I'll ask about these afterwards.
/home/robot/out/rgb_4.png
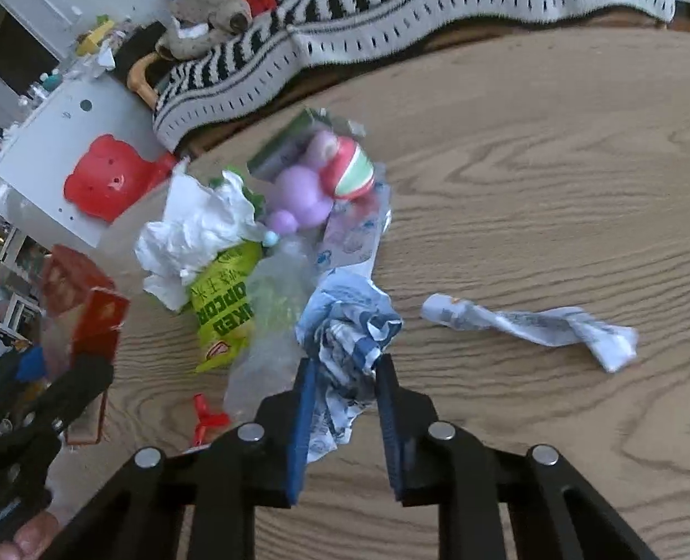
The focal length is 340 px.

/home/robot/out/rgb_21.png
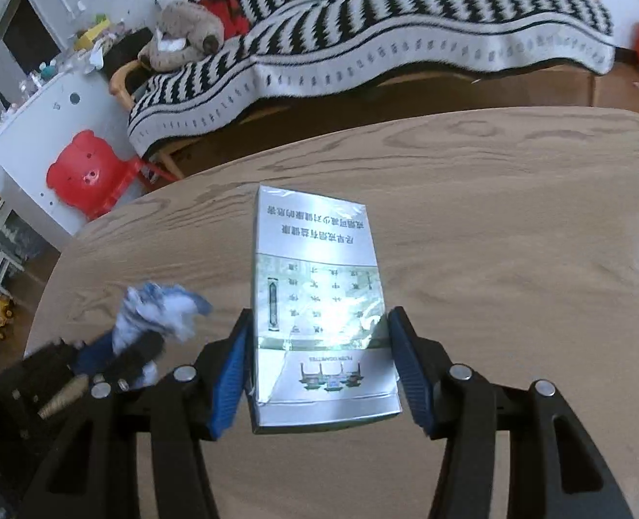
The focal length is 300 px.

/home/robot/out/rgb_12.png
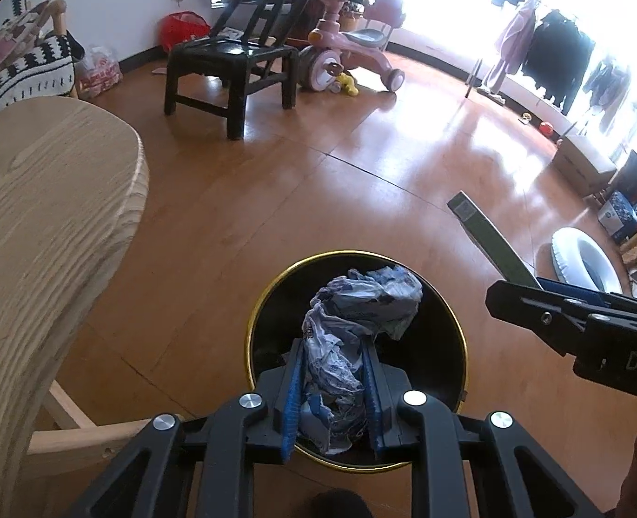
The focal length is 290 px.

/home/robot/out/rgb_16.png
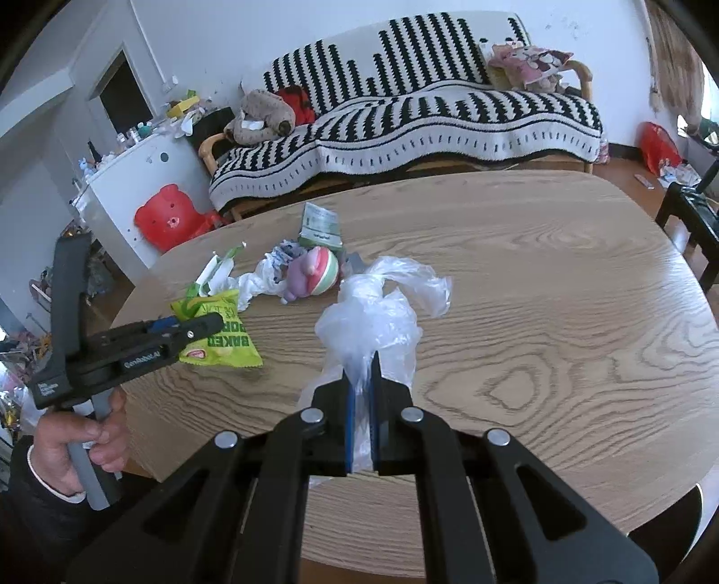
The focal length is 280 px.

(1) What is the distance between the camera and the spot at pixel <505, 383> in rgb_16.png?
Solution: It's 7.6 inches away.
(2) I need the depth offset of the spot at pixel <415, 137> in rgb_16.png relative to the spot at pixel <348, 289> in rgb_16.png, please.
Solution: By about 24.4 inches.
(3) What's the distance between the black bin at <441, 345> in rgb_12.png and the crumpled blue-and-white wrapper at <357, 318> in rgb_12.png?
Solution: Best guess: 10.7 inches.
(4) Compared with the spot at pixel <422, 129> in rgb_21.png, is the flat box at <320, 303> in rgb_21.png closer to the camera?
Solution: yes
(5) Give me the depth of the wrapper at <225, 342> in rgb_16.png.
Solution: Its depth is about 8.8 inches.
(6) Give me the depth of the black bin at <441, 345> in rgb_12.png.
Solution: Estimated at 13.2 inches.
